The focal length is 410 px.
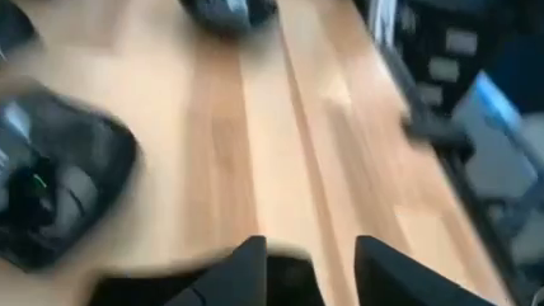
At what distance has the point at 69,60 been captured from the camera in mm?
273

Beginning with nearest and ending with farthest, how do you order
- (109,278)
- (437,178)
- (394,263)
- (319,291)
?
1. (394,263)
2. (109,278)
3. (319,291)
4. (437,178)

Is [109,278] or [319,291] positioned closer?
[109,278]

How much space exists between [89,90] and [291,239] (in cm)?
15.4

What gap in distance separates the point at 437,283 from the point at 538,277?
0.205 metres

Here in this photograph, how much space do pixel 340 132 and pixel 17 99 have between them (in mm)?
196

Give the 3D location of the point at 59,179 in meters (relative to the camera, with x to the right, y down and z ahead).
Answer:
(-0.088, 0.011, 0.169)

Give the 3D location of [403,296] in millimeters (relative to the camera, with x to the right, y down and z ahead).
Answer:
(24, 27, 74)

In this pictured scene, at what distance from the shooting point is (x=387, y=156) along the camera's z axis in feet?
0.950

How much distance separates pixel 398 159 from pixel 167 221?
6.66 inches

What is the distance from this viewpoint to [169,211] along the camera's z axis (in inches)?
8.12

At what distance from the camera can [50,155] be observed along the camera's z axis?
17.6cm

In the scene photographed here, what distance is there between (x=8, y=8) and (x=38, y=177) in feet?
0.461

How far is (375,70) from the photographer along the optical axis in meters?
0.384

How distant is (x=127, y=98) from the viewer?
0.858ft

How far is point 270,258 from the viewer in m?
0.197

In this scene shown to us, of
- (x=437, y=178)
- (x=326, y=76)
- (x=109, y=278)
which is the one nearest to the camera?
(x=109, y=278)

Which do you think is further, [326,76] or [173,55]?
[326,76]

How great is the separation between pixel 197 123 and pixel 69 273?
12.1 centimetres

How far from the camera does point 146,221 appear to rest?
0.650 ft

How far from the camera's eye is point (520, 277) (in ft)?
0.753

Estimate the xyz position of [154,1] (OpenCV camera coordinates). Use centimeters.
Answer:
(-10.1, -12.9, 36.3)
